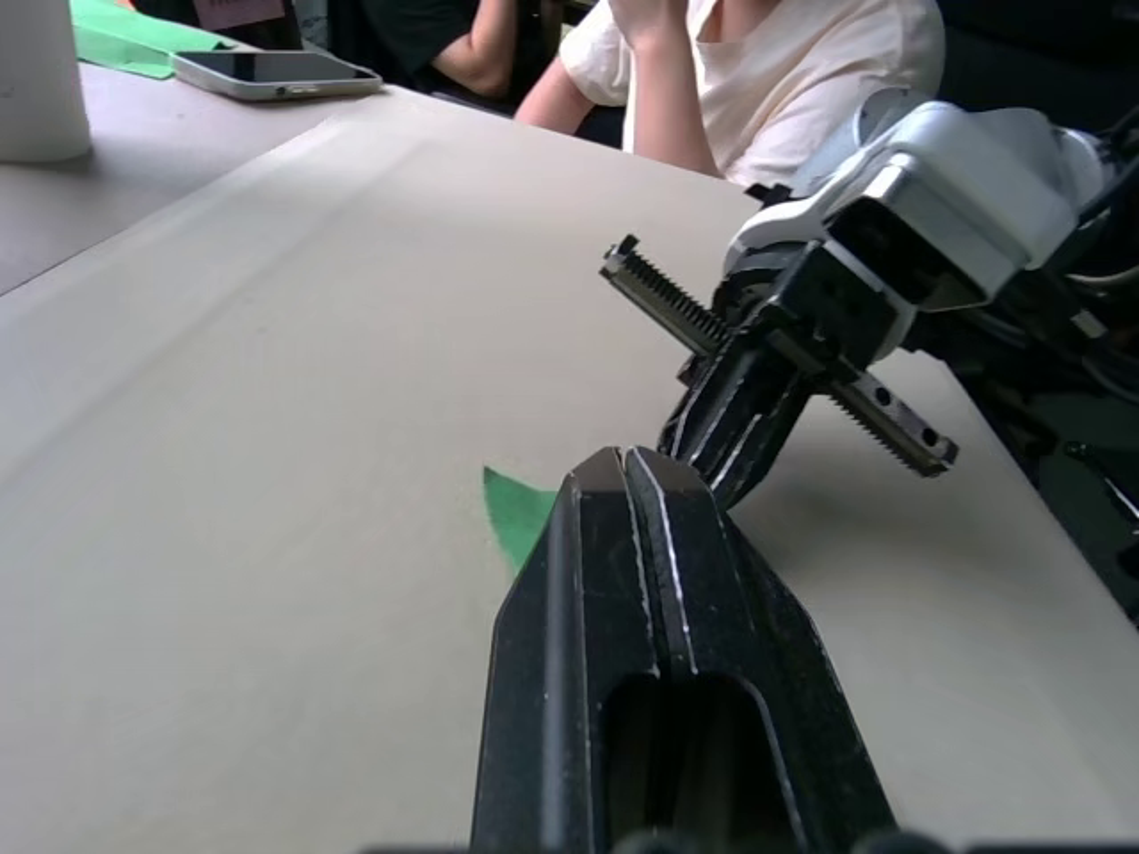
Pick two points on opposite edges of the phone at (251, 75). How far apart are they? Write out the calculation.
True size ~ 14.7 cm
Edges: (177, 75), (378, 75)
Apparent size = 378 - 177 = 201 px
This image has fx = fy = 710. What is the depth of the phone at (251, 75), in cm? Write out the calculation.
Depth = focal length * true size / apparent size = 710 * 14.7 / 201 = 51.9 cm
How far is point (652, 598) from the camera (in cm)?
6.4
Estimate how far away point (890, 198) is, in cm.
17.2
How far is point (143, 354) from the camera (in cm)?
22.8
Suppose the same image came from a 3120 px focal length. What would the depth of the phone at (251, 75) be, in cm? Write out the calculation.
Depth = focal length * true size / apparent size = 3120 * 14.7 / 201 = 228.2 cm
